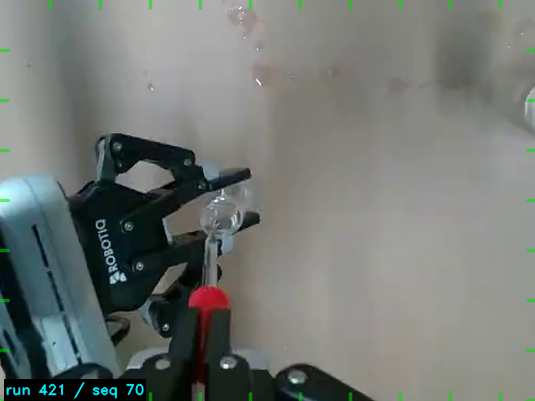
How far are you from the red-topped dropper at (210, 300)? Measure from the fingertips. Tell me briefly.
The red-topped dropper at (210, 300) is located 12 millimetres from the end effector's fingertips.
